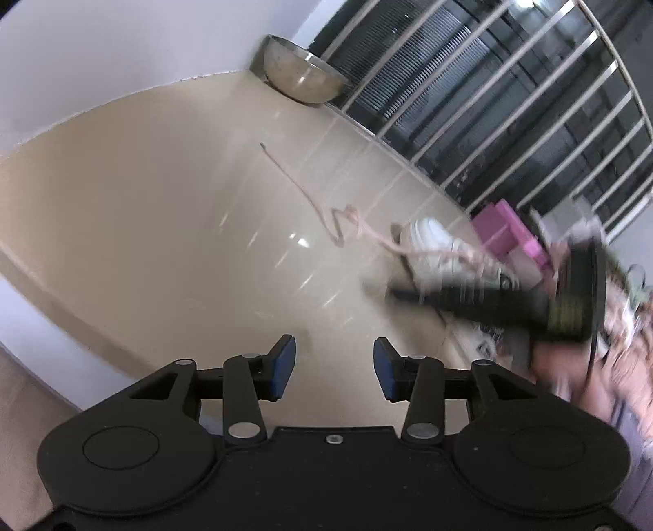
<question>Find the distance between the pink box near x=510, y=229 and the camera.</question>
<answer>In this image, the depth of the pink box near x=510, y=229 is roughly 782 mm.</answer>
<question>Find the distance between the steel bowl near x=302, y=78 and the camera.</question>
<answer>In this image, the depth of the steel bowl near x=302, y=78 is roughly 556 mm.</answer>
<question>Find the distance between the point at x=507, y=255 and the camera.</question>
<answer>In this image, the depth of the point at x=507, y=255 is roughly 830 mm.</answer>
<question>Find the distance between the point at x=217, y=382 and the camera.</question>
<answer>In this image, the depth of the point at x=217, y=382 is roughly 86 mm.</answer>
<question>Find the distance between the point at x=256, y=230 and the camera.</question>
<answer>In this image, the depth of the point at x=256, y=230 is roughly 265 mm.</answer>
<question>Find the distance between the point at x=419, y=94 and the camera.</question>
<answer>In this image, the depth of the point at x=419, y=94 is roughly 720 mm.</answer>
